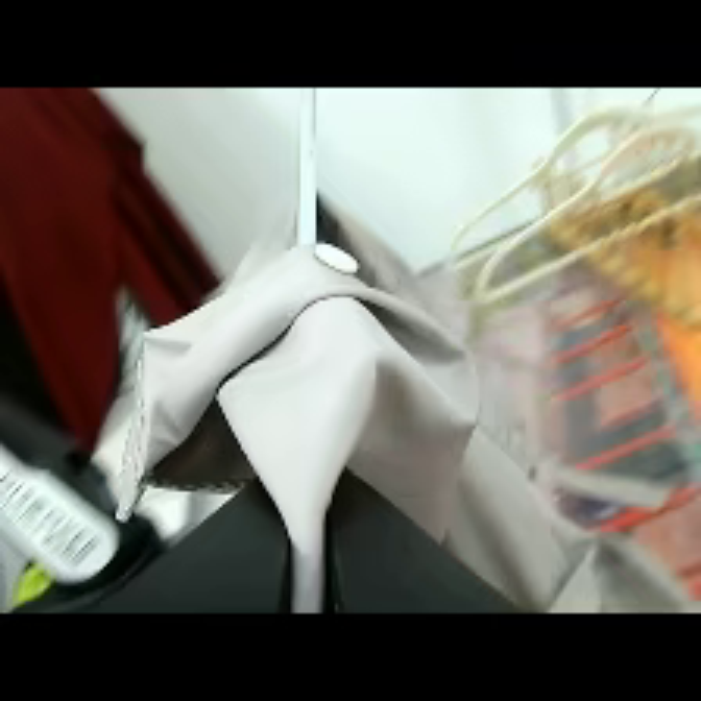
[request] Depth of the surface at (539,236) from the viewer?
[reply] 96.3 centimeters
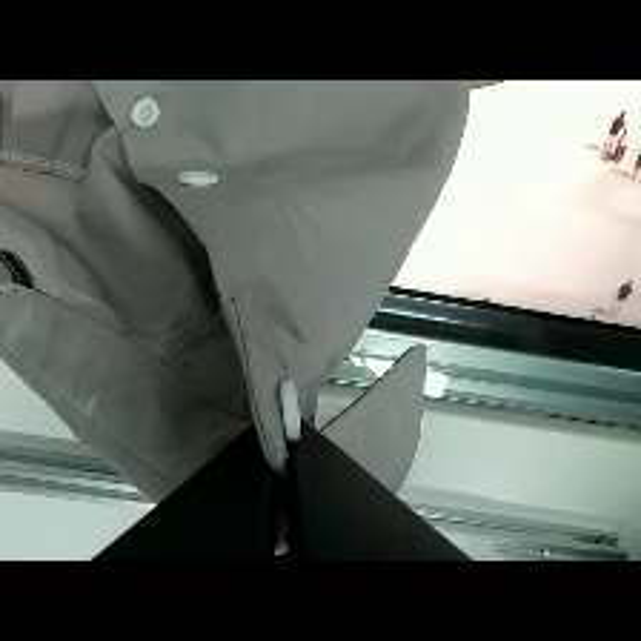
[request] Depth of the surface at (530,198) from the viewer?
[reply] 33.6 centimeters
